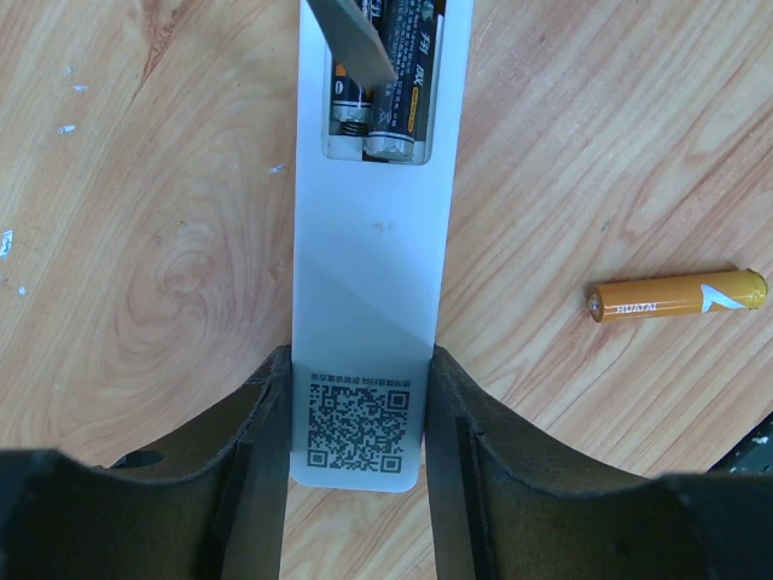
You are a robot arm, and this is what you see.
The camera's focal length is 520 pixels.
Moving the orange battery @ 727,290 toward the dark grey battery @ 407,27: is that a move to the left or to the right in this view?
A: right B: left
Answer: B
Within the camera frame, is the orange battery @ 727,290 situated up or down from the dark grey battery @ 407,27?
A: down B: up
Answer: A
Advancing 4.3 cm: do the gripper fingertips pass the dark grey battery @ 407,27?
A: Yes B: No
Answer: A
